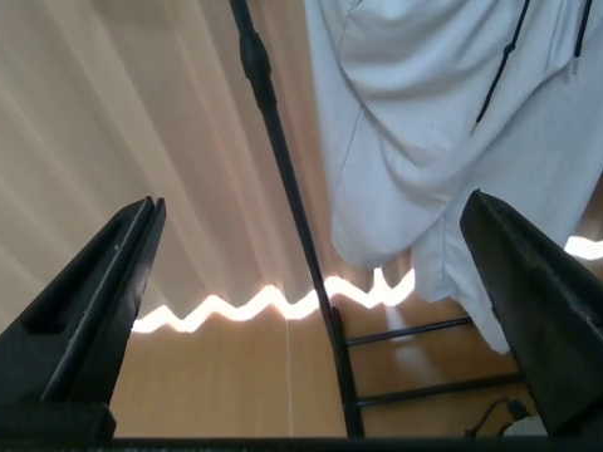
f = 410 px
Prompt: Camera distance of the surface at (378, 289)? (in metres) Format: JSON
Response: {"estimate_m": 1.206}

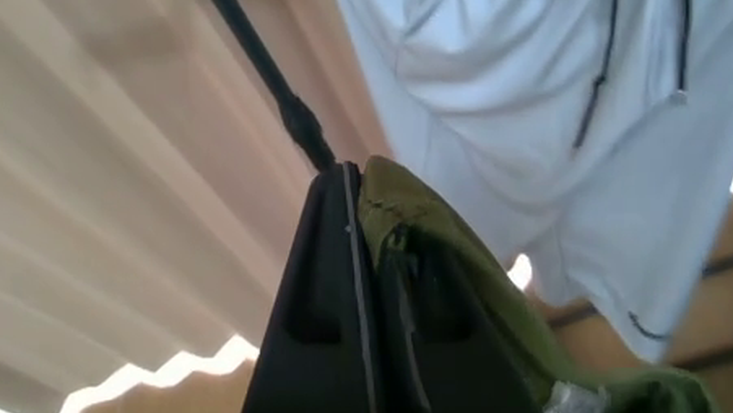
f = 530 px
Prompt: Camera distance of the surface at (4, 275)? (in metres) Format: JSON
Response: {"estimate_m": 1.036}

